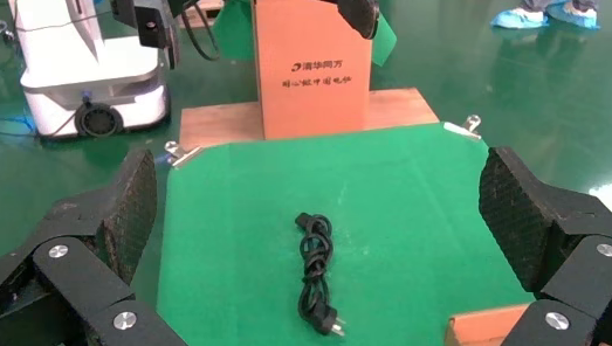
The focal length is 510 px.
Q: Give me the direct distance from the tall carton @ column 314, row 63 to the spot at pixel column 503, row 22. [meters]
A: 1.69 metres
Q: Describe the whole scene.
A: A bundled black power cable lies on a green cloth held by metal clips, with black gripper fingers at the left and right edges. An upright orange box with Chinese writing stands behind the cloth, and part of another orange box shows at the bottom. A white machine sits on the shiny green floor in the background, and someone's feet in blue shoe covers are visible at the top right.
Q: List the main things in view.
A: Black cable, green cloth, orange boxes, metal clips, white machine, gripper fingers
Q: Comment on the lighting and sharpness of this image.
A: The scene is brightly and fairly evenly lit, though the image looks a little soft.
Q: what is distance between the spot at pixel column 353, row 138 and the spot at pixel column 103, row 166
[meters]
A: 1.41 metres
